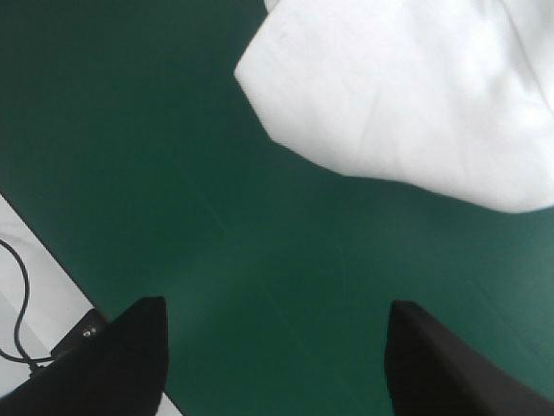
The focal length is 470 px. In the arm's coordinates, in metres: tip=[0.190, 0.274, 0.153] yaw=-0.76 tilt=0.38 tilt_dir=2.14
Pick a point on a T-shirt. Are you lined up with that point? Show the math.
T-shirt: at (418, 97)
Going straight down, the gripper lands at: (341, 243)
Error right in the image ≈ 0.024 m
Error up in the image ≈ 0.057 m
Image right, in the arm's axes = (cos(yaw), sin(yaw)) = (cos(-0.76), sin(-0.76)) = (0.725, -0.689)
Image up, in the arm's axes = (-sin(yaw), cos(yaw)) = (0.689, 0.725)
Move = error right × image right + error up × image up = 0.024 × (0.725, -0.689) + 0.057 × (0.689, 0.725) = (0.057, 0.025) m
Target = tip + move = (0.190, 0.274) + (0.057, 0.025) = (0.247, 0.299) m
Distance to move = √(0.057² + 0.025²) = 0.062 m
Lined up (within 0.02 m)? 0.062 ≥ 0.02, so no
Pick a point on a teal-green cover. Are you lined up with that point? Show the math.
Teal-green cover: at (252, 220)
Going straight down, the gripper lands at: (341, 243)
Error right in the image ≈ -0.038 m
Error up in the image ≈ 0.004 m
Image right, in the arm's axes = (cos(yaw), sin(yaw)) = (cos(-0.76), sin(-0.76)) = (0.725, -0.689)
Image up, in the arm's axes = (-sin(yaw), cos(yaw)) = (0.689, 0.725)
Move = error right × image right + error up × image up = -0.038 × (0.725, -0.689) + 0.004 × (0.689, 0.725) = (-0.025, 0.029) m
Target = tip + move = (0.190, 0.274) + (-0.025, 0.029) = (0.165, 0.303) m
Distance to move = √((-0.025)² + 0.029²) = 0.038 m
Lined up (within 0.02 m)? 0.038 ≥ 0.02, so no
